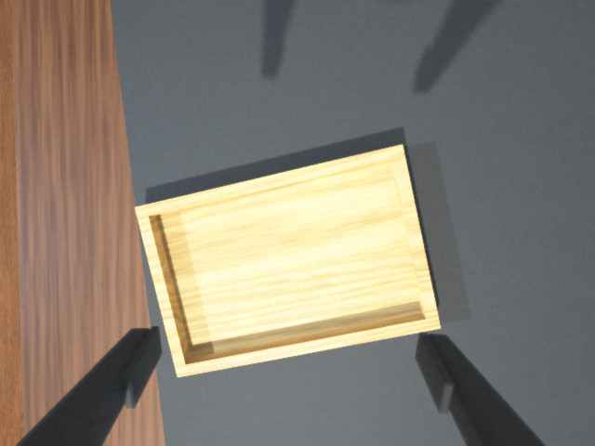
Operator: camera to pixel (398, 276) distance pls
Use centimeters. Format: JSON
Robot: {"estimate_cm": 23.4}
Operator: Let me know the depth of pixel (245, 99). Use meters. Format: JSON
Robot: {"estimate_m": 0.236}
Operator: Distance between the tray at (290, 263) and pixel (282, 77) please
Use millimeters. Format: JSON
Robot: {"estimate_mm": 119}
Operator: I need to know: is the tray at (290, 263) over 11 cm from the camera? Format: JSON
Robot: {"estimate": true}
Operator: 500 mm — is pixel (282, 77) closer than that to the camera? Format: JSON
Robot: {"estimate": true}
